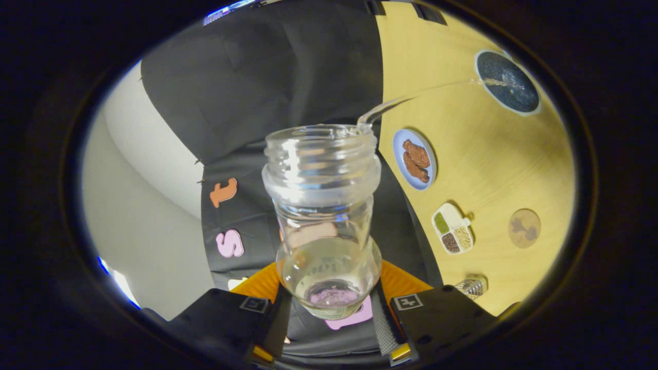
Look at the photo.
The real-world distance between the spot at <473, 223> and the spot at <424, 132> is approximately 28.4 cm.
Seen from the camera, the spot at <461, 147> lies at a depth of 25.9 cm.
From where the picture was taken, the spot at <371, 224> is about 68.9 cm away.
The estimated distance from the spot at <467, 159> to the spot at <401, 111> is 26.8 cm.
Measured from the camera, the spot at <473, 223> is 27.8 cm away.
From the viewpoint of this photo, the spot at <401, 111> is 42.3 cm away.
